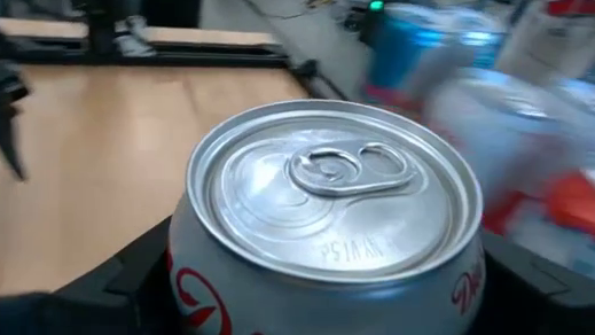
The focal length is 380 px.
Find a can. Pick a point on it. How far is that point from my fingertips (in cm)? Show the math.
Where the fingertips would meet: pixel (310, 232), depth ≈ 10.9 cm
Can: pixel (328, 269), depth ≈ 6.6 cm
Forward = object depth - fingertip depth = 6.6 - 10.9 = -4.3 cm
Right of the fingertips ≈ -0.1 cm
Down from the fingertips ≈ -0.1 cm
Total distance = √(forward² + right² + down²) = √((-4.3)² + (-0.1)² + (-0.1)²) = 4.3 cm
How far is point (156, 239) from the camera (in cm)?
8.4
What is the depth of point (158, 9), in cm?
246.9
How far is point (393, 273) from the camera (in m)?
0.066
